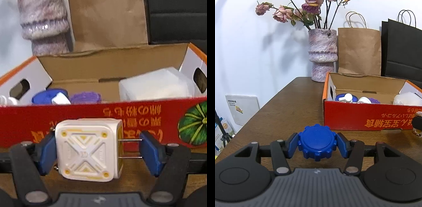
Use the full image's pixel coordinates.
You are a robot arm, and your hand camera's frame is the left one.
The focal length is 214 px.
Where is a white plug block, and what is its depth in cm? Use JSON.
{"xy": [88, 153], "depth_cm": 12.2}
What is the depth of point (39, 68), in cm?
43.6
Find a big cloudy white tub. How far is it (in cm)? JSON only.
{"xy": [153, 84], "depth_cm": 25.8}
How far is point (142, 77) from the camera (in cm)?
27.5
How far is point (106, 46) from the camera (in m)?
0.536
